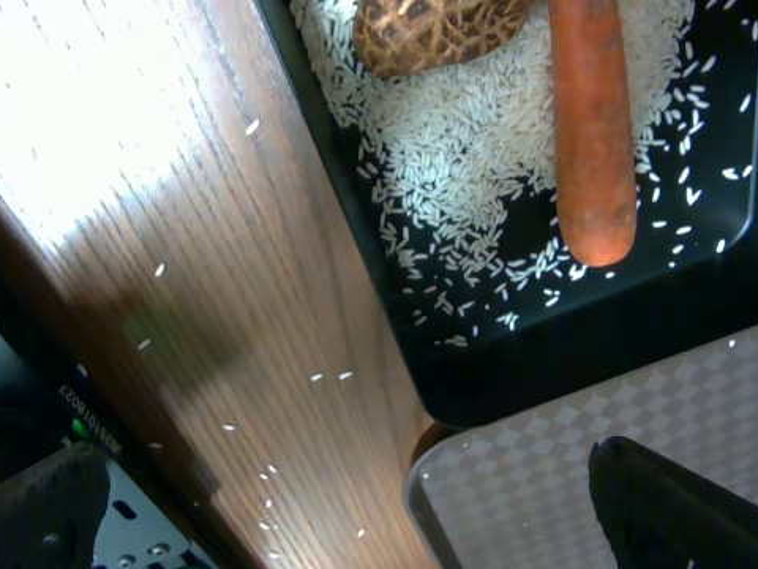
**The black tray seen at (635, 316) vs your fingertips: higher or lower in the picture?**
higher

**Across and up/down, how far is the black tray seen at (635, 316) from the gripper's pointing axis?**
right by 13.7 centimeters, down by 4.9 centimeters

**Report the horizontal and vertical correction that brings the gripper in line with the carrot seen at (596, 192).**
right by 9.2 centimeters, up by 2.0 centimeters

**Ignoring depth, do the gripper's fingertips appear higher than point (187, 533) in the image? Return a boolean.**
true

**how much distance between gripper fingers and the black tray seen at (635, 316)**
20.3 centimeters

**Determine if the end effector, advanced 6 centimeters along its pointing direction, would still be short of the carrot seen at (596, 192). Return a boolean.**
true

